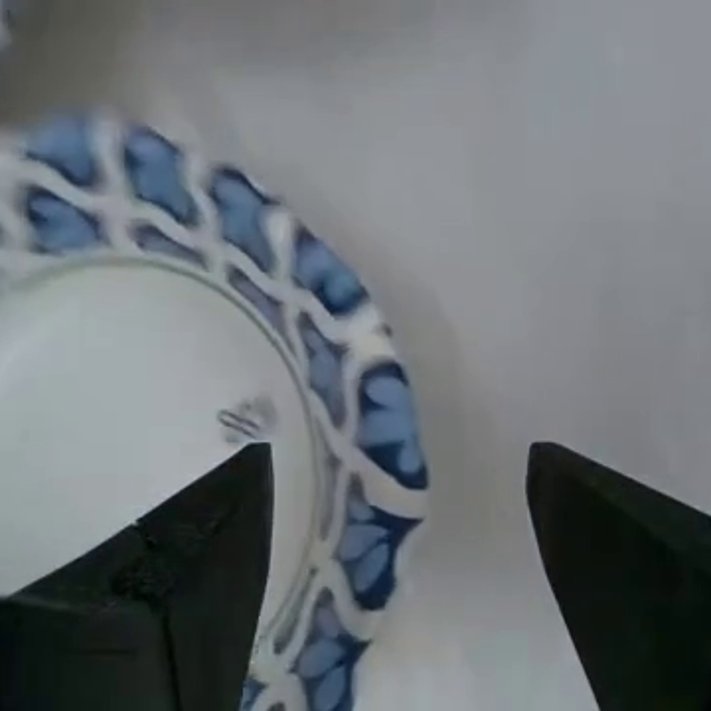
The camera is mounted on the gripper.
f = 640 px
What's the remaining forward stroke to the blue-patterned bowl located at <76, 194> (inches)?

roughly 3.3 inches

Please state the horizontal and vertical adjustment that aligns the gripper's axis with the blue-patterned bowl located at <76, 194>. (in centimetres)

8.4 centimetres left, then 3.9 centimetres up

